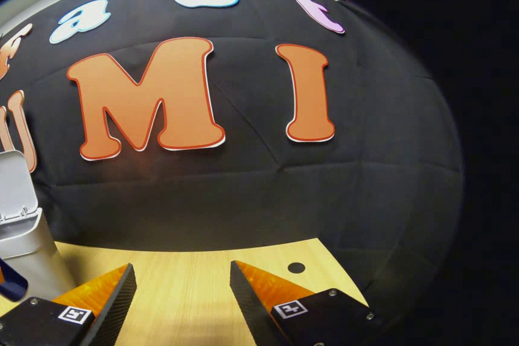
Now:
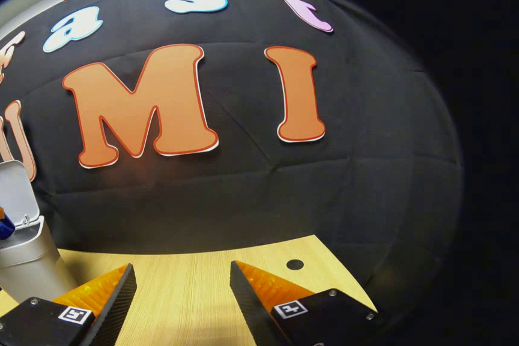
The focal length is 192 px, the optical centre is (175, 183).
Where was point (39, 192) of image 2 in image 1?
[39, 183]
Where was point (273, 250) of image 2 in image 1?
[275, 252]
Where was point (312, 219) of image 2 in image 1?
[316, 222]
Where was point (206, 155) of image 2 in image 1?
[211, 151]
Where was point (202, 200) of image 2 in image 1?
[205, 198]
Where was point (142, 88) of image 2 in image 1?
[148, 79]
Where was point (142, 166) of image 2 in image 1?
[145, 159]
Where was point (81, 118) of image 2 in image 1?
[84, 108]
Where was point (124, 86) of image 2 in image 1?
[130, 78]
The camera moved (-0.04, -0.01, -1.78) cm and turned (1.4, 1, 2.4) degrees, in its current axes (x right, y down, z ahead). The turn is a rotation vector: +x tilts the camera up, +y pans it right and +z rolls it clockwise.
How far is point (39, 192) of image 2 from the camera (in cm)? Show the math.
Same point in image 1: (39, 183)
Lens distortion: too large to triangulate
Estimated depth ~ 64.9 cm
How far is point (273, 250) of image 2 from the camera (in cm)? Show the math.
Same point in image 1: (275, 252)
Lens distortion: too large to triangulate
Estimated depth ~ 61.0 cm
